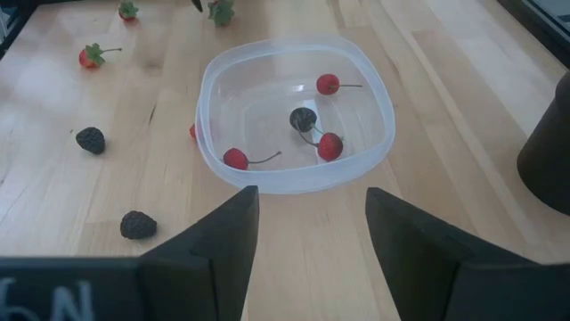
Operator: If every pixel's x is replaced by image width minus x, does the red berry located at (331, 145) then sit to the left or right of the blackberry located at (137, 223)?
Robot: left
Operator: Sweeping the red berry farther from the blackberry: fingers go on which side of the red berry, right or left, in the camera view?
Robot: left
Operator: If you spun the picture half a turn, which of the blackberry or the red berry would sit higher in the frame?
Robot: the blackberry
